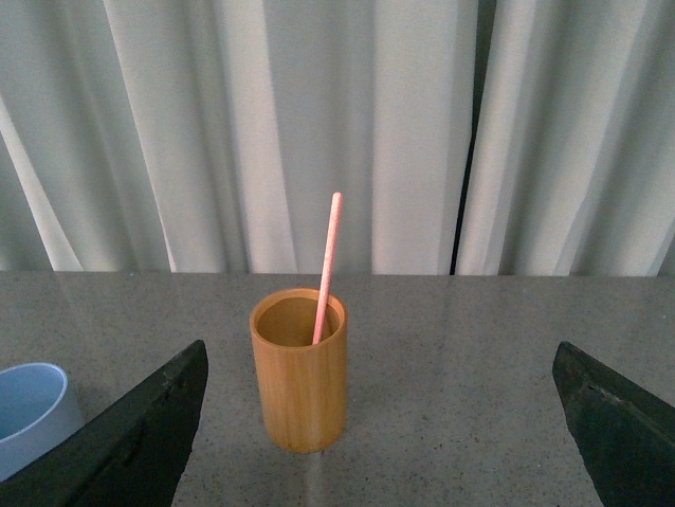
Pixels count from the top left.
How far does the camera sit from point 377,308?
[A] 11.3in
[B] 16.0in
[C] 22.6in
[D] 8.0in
C
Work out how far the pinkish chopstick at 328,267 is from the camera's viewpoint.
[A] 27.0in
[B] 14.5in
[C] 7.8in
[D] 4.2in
B
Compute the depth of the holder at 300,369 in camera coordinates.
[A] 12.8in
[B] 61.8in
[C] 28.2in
A
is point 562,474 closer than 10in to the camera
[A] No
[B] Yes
A
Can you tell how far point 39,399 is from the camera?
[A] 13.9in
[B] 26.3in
A
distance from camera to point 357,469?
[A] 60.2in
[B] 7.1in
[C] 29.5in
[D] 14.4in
D
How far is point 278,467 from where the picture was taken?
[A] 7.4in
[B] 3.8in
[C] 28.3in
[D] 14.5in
D
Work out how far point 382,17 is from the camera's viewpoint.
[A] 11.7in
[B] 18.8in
B
